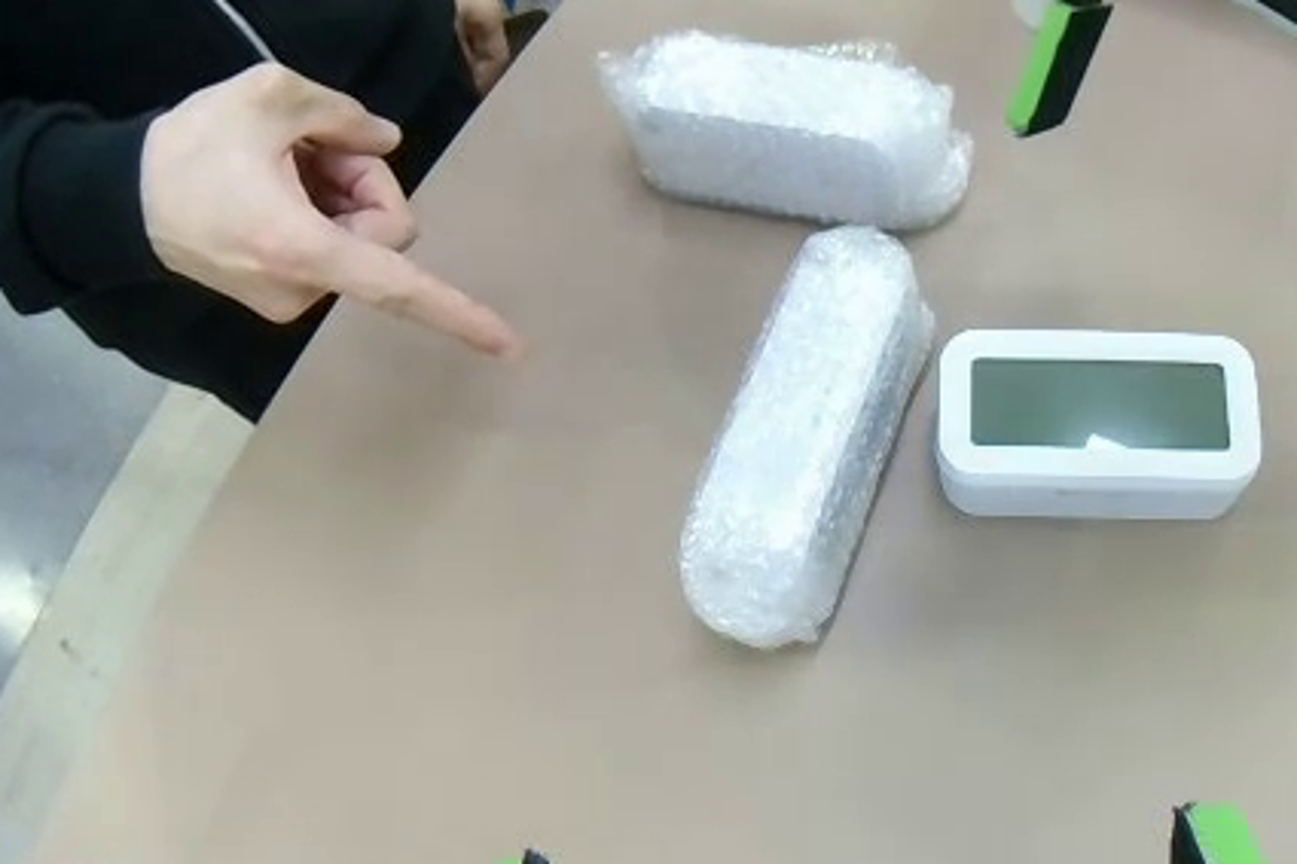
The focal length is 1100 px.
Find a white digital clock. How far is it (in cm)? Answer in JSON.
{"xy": [1103, 425], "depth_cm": 44.3}
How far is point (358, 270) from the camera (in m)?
0.381
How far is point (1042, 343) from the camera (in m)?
0.458
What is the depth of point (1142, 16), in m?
0.571
